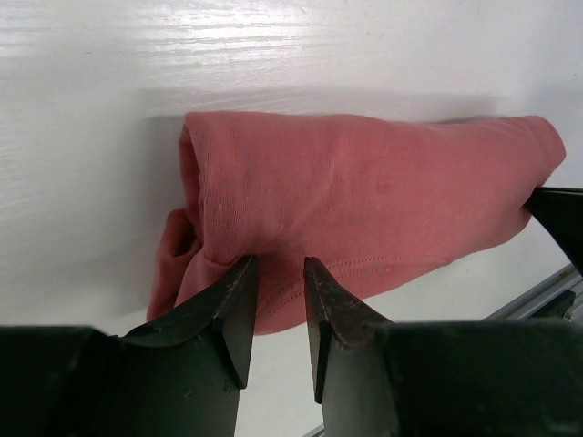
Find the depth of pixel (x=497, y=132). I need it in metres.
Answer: around 0.213 m
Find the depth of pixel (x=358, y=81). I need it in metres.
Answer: around 0.190 m
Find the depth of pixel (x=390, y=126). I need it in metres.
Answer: around 0.173 m
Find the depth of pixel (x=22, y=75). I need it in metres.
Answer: around 0.116 m
